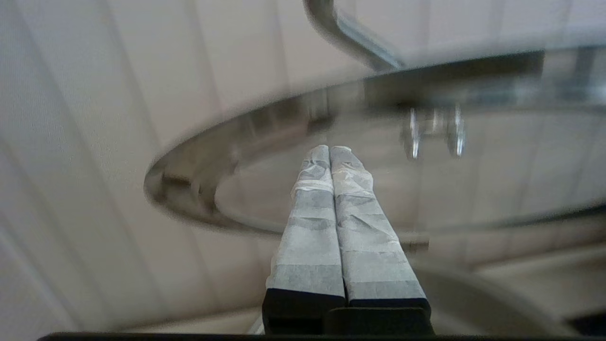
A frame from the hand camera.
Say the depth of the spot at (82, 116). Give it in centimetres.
32.0 centimetres.
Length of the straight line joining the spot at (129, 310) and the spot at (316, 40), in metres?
0.461 metres.
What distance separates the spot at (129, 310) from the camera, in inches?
18.0 inches.
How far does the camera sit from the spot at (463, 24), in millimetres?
318 millimetres.
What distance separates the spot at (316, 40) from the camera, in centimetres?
31.2 centimetres.
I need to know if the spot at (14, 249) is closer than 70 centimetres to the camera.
Yes.
